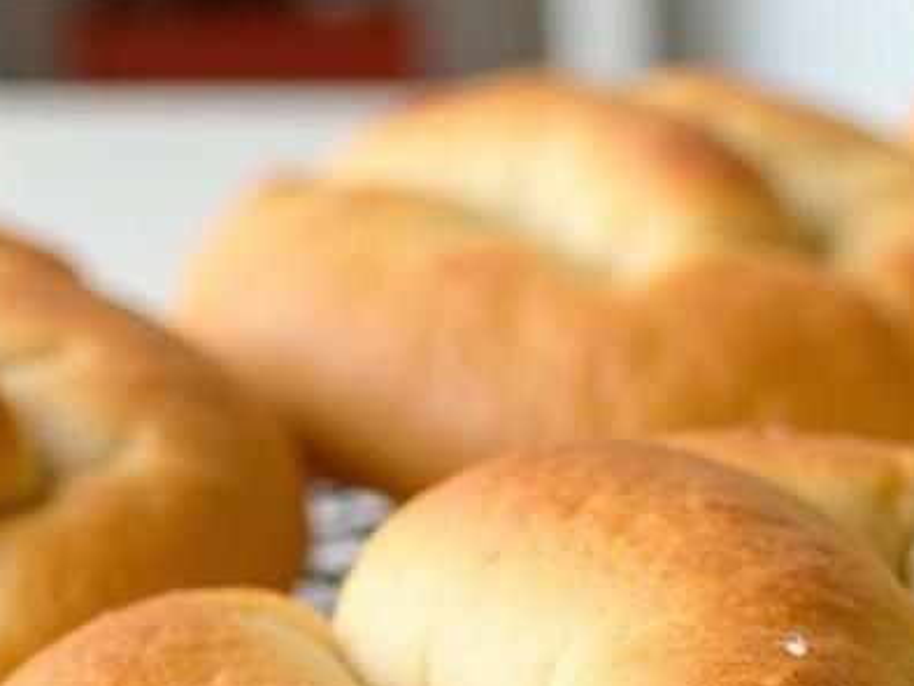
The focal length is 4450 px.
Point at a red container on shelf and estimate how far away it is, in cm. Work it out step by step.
Position in the image: (245, 36)
Endpoints: (63, 36), (415, 36)
Span in pixels = 415 - 63 = 352 px
Real span ~ 24.0 cm
Depth = focal length * real span / span in pixels = 4450 * 24.0 / 352 = 303.4 cm
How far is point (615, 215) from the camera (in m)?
1.350
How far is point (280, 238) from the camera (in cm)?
136.6
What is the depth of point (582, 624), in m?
0.940
